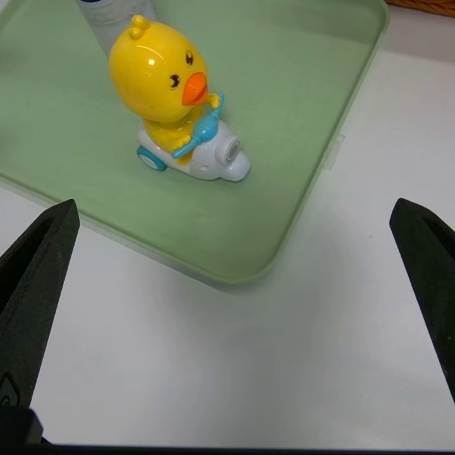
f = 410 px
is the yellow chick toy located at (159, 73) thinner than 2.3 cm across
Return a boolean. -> False
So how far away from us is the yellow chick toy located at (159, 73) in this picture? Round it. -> That's 22 cm.
